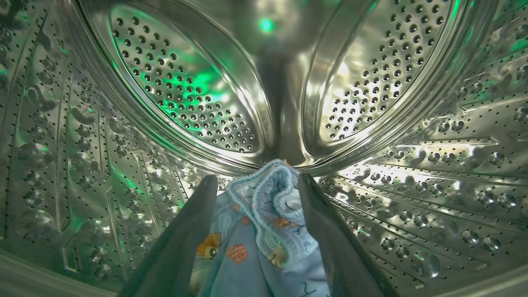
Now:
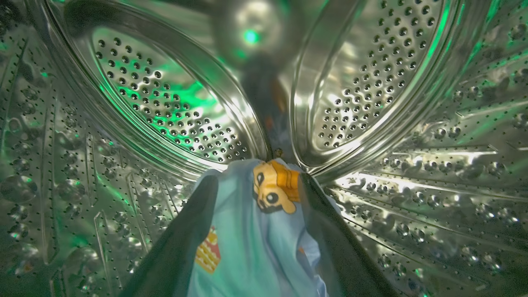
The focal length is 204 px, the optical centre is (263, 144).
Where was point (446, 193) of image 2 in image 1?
[448, 181]
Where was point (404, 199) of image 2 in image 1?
[407, 188]
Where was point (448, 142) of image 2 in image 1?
[451, 134]
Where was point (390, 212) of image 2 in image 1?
[393, 200]
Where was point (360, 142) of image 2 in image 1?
[365, 134]
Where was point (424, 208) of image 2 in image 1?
[426, 196]
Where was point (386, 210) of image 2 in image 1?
[389, 198]
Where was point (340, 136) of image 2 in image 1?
[346, 128]
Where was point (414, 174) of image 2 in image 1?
[418, 164]
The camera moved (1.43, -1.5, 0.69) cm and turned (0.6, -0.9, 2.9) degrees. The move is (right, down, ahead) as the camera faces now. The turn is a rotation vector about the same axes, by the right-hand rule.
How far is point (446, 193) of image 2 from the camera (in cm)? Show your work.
Match in image 1: (448, 181)
Lens distortion: too large to triangulate
Depth: about 19.8 cm
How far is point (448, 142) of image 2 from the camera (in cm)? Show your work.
Match in image 1: (451, 134)
Lens distortion: too large to triangulate
Depth: about 21.1 cm
